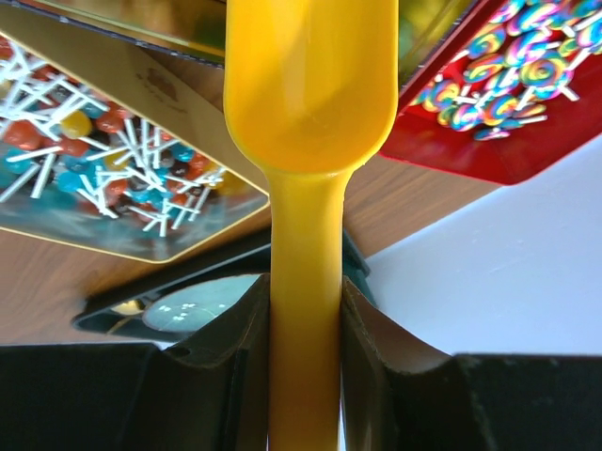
The camera is separated from pixel column 322, row 160 by 9.8 centimeters.
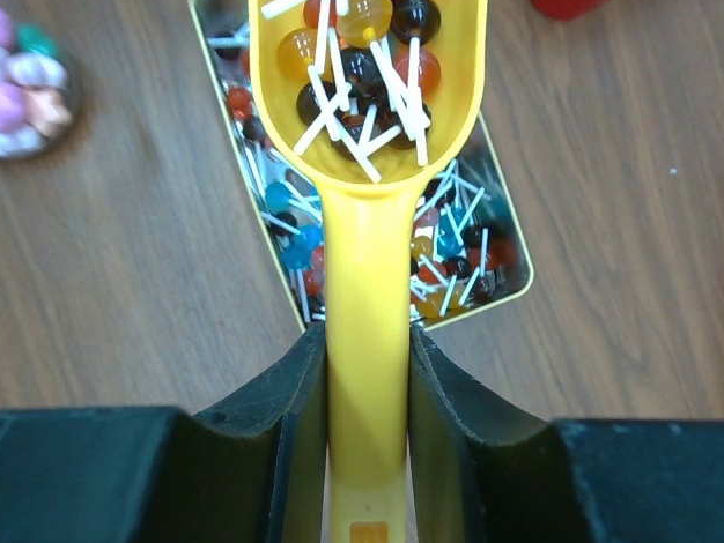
The camera is separated from pixel column 132, row 287 by 25.1 centimeters.
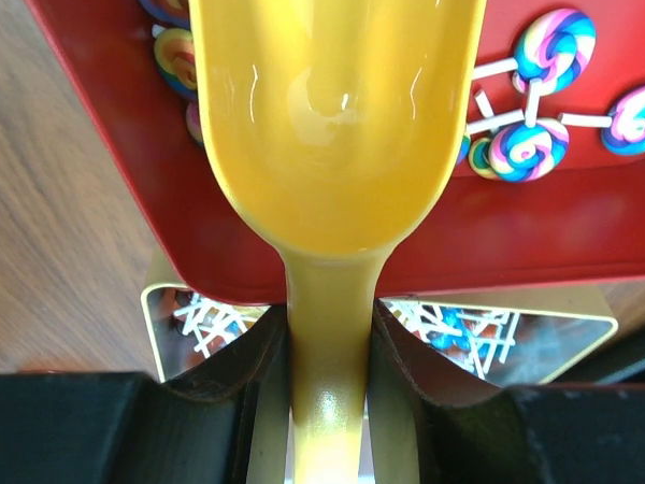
The camera is separated from pixel column 631, row 373 by 26.3 centimeters.
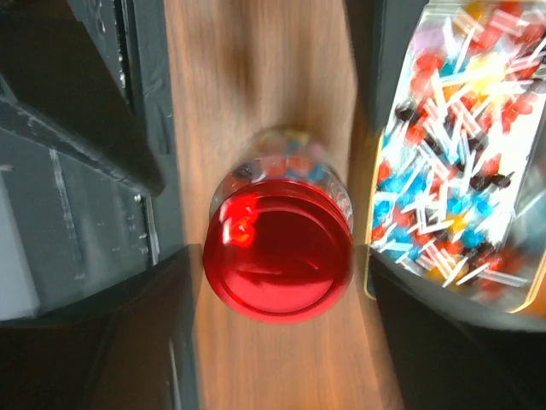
The camera is separated from pixel column 24, row 305 by 31.3 centimeters.
